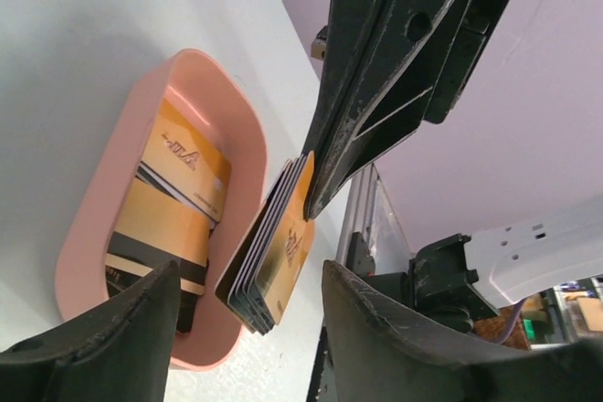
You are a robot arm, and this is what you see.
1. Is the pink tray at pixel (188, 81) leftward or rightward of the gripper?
Left.
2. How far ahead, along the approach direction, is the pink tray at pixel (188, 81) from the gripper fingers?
Roughly 16.2 centimetres.
